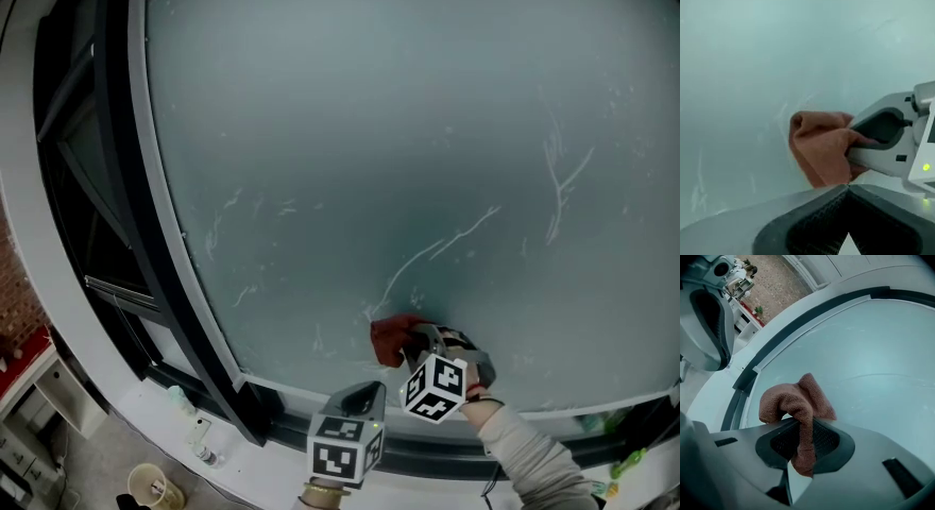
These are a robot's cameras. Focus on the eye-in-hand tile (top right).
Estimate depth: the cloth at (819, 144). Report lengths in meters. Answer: 0.174
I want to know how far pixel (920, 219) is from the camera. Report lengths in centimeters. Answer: 5.6
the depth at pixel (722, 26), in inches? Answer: 8.1
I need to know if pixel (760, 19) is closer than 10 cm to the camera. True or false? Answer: False.
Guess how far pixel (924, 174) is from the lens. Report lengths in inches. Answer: 3.2
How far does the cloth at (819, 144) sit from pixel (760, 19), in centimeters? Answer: 19.4
